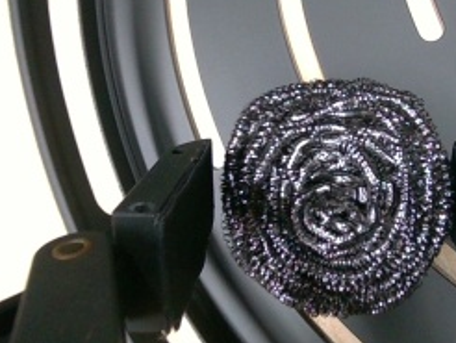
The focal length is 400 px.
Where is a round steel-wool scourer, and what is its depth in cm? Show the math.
Position in the image: (338, 190)
Endpoints: (337, 80), (337, 314)
Span in the image = 314 - 80 = 234 px
Real span ≈ 5.0 cm
Distance from the camera = focal length * real span / span in the image = 400 * 5.0 / 234 = 8.5 cm
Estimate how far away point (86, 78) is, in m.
0.151
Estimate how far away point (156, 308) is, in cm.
6.8
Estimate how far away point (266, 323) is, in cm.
13.3
